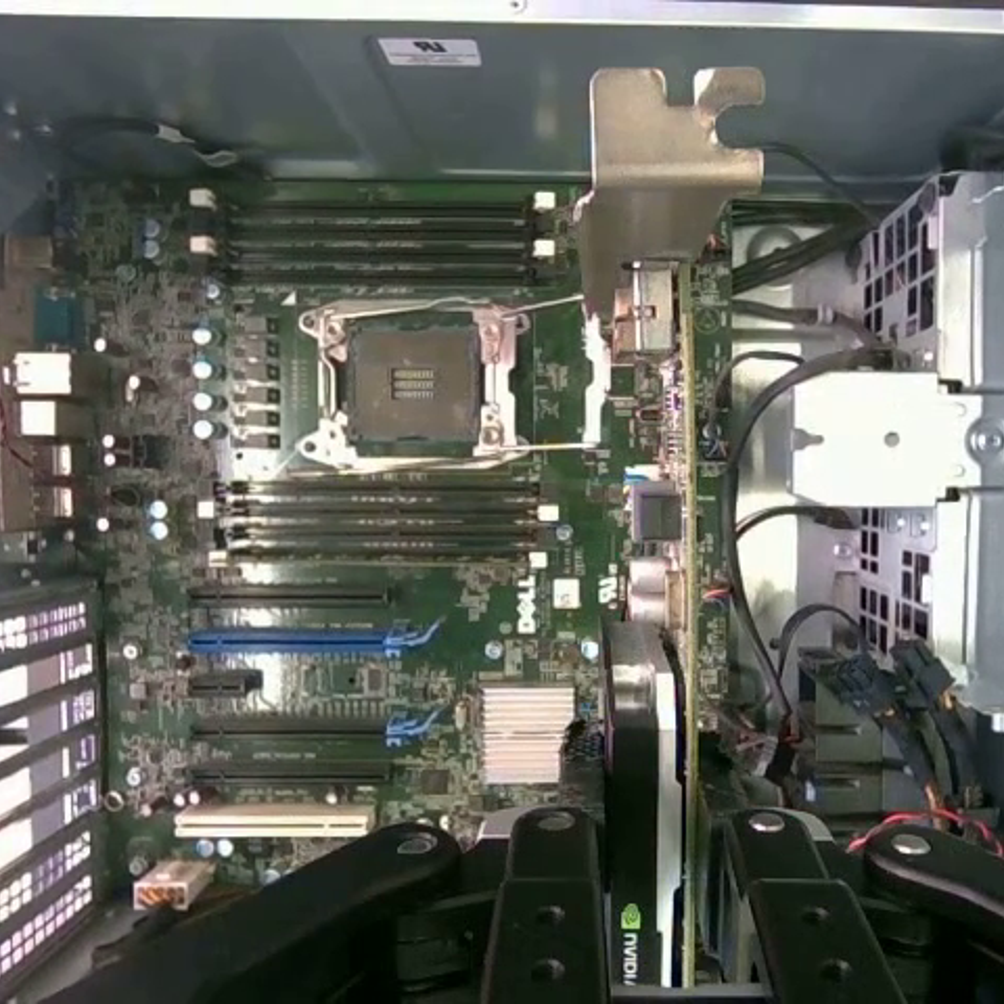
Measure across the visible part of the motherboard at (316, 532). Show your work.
Physical span ≈ 28.8 cm
Endpoints: (78, 532), (716, 532)
Span in the image = 716 − 78 = 638 px
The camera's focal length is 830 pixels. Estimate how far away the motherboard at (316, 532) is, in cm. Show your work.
Depth = focal length × physical span / span in the image = 830 × 28.8 / 638 = 37.5 cm
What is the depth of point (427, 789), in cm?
37.7
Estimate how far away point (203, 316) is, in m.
0.367
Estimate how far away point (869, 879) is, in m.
0.098
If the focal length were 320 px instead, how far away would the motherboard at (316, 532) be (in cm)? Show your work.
Depth = focal length × physical span / span in the image = 320 × 28.8 / 638 = 14.4 cm
